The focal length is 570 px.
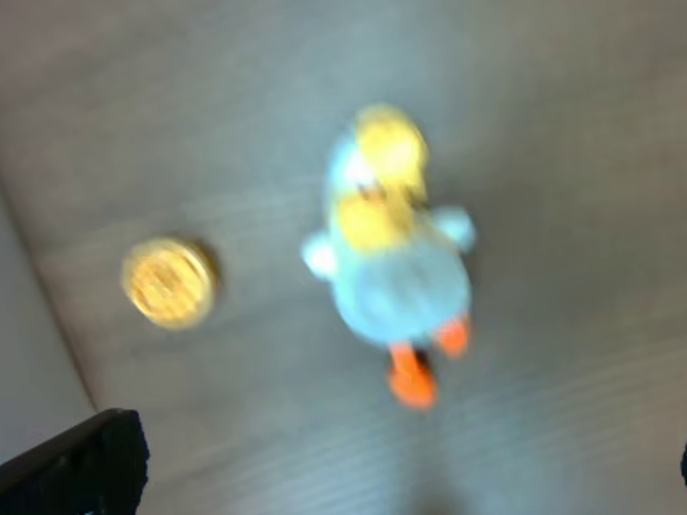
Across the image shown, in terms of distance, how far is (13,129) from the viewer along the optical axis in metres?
0.378

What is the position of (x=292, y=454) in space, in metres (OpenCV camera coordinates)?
(-0.033, 0.135, 0.402)

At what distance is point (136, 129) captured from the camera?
369 mm

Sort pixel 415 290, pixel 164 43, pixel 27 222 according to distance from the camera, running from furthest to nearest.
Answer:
pixel 27 222, pixel 164 43, pixel 415 290

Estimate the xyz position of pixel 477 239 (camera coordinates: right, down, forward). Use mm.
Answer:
(86, -11, 359)

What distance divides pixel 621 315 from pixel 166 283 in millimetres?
290

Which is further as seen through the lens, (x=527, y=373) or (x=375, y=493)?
(x=375, y=493)

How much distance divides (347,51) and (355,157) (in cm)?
7.4

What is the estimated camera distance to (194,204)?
37.5cm

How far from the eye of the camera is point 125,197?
37.9 centimetres

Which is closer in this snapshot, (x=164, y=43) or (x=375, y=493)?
(x=164, y=43)

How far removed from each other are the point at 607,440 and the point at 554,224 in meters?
0.156

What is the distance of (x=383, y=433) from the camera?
0.392m

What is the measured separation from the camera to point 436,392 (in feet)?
1.255

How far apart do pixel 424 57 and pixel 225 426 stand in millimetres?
276

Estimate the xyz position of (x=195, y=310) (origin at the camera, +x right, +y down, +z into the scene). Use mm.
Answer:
(-90, 32, 366)

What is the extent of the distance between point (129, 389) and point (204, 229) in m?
0.123

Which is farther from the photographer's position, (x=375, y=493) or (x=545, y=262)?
(x=375, y=493)

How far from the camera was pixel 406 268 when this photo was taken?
11.97 inches

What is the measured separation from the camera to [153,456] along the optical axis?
41.3 centimetres

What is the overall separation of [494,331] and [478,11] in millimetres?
202

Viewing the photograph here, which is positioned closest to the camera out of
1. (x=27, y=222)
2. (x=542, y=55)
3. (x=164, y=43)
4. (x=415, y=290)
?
(x=415, y=290)

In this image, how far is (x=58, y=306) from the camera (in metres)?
0.399
